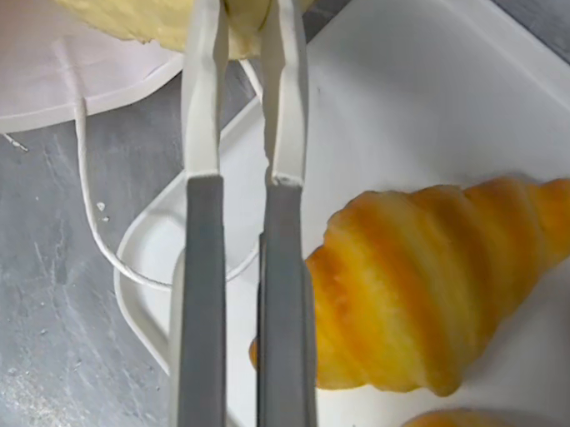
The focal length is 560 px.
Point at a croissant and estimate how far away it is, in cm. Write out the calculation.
Position in the image: (425, 263)
Endpoints: (443, 185), (460, 384)
Size in pixels = √((460 - 443)² + (384 - 185)²) = 200 px
Real size ≈ 7.4 cm
Distance from the camera = focal length · real size / size in pixels = 560 · 7.4 / 200 = 20.7 cm
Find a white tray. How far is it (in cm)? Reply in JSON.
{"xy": [442, 96], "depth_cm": 26.9}
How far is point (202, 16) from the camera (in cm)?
13.0
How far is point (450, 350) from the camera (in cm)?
21.0
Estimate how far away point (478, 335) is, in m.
0.215
